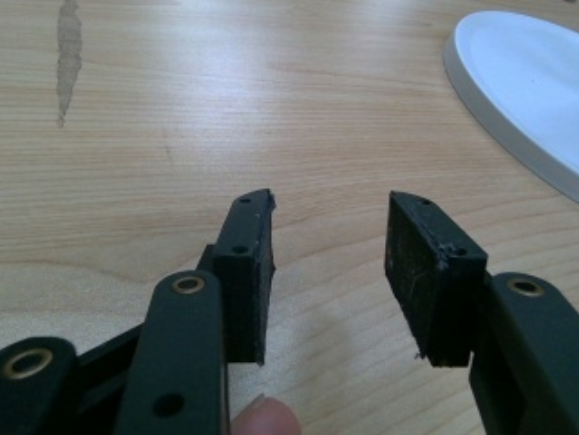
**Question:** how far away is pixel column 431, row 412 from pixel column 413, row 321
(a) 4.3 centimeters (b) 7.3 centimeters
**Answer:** (a)

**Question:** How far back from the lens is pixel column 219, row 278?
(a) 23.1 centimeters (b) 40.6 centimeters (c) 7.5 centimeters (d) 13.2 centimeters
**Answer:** (c)

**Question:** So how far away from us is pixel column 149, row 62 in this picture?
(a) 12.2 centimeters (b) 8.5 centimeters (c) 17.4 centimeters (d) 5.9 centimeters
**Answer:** (c)

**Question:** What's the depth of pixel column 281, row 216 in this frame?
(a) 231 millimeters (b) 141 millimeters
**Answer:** (b)

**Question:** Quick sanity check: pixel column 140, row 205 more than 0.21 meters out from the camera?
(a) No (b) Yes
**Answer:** (a)

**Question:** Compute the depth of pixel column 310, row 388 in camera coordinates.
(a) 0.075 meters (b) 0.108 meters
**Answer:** (b)

